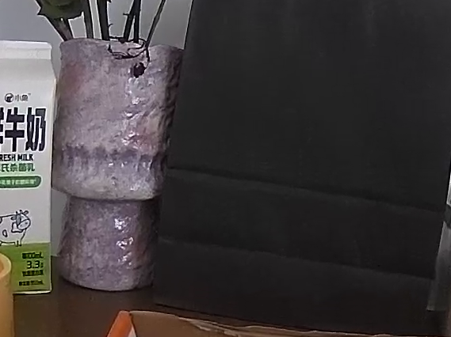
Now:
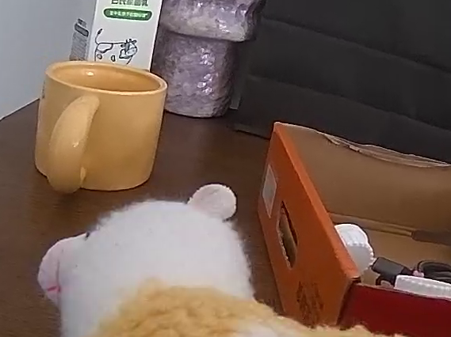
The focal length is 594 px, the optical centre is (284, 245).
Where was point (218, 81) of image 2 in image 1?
[133, 248]
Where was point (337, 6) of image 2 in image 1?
[250, 143]
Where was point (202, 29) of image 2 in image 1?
[100, 190]
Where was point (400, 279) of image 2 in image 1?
out of view
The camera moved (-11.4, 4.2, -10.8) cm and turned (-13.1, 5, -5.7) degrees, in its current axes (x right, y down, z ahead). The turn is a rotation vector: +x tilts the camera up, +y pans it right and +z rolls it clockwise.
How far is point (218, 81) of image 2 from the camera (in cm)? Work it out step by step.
Same point in image 1: (133, 248)
Lens distortion: too large to triangulate
Depth by eye ≈ 64.1 cm
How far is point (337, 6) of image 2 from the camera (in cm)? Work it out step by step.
Same point in image 1: (250, 143)
Lens distortion: too large to triangulate
Depth by eye ≈ 58.9 cm
